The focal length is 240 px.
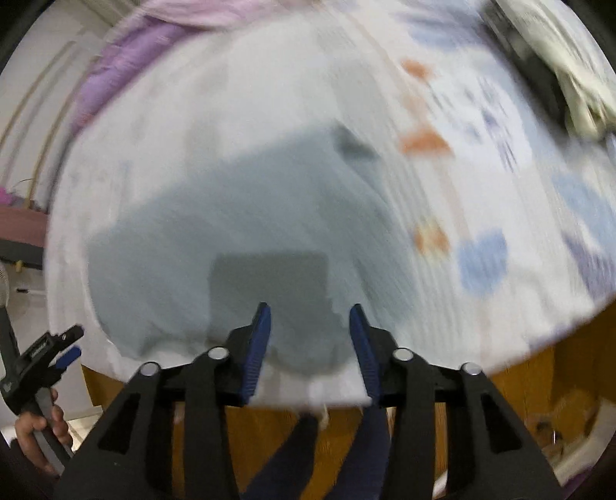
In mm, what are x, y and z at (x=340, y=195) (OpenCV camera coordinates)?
(35, -59, 248)

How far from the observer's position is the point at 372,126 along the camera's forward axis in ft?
0.83

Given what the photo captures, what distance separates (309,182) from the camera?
261 millimetres

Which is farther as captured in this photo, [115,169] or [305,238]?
[115,169]

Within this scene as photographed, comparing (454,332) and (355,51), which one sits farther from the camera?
(355,51)

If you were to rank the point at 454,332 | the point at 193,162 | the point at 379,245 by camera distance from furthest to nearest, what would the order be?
the point at 193,162 > the point at 379,245 > the point at 454,332

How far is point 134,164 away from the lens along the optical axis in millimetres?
380

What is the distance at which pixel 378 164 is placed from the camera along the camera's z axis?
0.24 metres

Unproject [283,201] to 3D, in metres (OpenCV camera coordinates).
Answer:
(-0.028, -0.057, 0.265)

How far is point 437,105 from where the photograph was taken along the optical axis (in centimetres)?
23.4

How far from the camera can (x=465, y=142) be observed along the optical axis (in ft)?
0.72

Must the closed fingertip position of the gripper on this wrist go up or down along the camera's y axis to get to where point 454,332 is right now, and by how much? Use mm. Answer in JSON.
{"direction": "down", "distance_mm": 37}

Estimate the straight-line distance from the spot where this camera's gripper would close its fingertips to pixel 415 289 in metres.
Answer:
0.12

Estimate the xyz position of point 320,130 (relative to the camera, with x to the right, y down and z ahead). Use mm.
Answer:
(16, -152, 271)

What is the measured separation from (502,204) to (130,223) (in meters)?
0.57

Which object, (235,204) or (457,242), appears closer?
(457,242)

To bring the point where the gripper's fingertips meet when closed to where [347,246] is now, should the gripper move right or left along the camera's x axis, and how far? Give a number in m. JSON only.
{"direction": "right", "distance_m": 0.038}

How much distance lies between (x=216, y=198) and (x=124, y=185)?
11.45 inches

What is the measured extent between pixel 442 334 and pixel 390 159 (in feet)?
0.63

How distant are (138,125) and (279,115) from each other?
43.0 centimetres

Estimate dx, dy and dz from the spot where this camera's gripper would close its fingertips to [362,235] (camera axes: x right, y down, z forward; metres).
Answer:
(0.054, -0.052, 0.102)

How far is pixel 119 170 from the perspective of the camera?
0.40 metres

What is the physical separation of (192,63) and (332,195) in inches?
22.27

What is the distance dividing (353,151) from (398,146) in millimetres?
54

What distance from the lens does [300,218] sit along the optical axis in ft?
0.83

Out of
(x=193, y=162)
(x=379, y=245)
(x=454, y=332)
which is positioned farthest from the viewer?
(x=193, y=162)

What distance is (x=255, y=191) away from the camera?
0.915ft
